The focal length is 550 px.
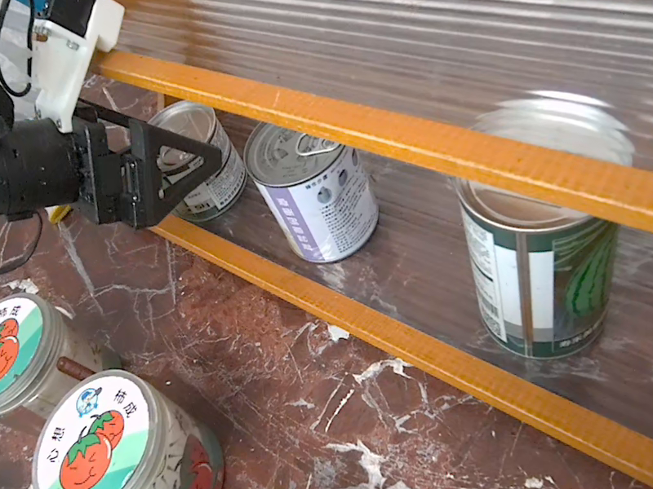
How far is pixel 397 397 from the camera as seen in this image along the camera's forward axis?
0.357m

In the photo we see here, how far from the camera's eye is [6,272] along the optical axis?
56.3 cm

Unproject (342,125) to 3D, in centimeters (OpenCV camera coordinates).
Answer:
(0.7, -5.4, 27.4)

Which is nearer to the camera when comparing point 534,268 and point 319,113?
point 534,268

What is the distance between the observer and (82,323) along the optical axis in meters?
0.488

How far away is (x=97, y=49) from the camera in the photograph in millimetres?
402

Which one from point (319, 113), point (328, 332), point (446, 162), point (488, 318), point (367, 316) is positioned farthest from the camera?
point (328, 332)

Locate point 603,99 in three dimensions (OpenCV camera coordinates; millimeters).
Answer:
(121, -58, 246)

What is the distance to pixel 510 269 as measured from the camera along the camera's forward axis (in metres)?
0.261

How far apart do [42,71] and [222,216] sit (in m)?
0.179

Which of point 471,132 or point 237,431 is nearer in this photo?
point 471,132

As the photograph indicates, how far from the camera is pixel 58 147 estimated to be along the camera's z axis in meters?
0.374

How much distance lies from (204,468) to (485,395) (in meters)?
0.181

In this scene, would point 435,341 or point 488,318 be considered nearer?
point 488,318

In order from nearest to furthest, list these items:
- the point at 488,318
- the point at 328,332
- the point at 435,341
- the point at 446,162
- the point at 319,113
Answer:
1. the point at 446,162
2. the point at 319,113
3. the point at 488,318
4. the point at 435,341
5. the point at 328,332

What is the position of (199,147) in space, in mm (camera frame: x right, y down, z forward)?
(-95, -66, 413)

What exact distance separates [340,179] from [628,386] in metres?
0.208

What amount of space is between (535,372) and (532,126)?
15.2 centimetres

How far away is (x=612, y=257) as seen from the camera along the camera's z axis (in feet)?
0.882

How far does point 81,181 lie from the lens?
38.7cm

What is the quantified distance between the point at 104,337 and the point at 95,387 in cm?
15.1

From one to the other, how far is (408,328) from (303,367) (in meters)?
0.084

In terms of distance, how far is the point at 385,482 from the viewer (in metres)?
0.329
